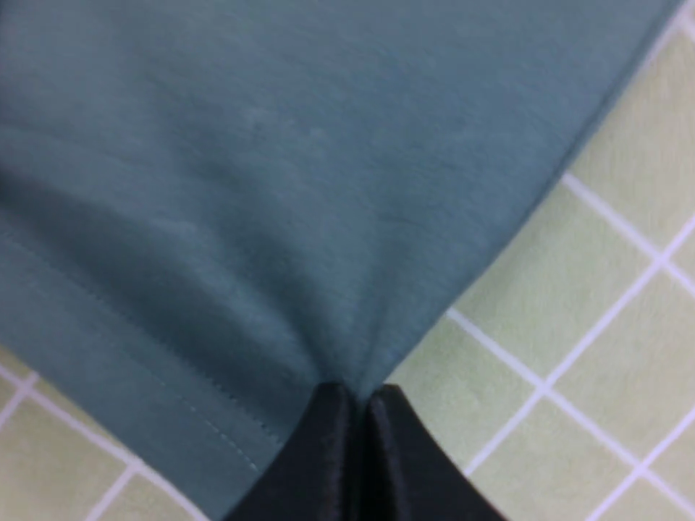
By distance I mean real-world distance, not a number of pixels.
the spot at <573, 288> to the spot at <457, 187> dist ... 2 inches
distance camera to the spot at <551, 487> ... 8 inches
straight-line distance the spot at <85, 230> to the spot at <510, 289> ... 5 inches
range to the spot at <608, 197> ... 7 inches
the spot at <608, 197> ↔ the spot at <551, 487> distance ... 3 inches
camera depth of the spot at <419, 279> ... 7 inches
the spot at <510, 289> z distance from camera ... 7 inches
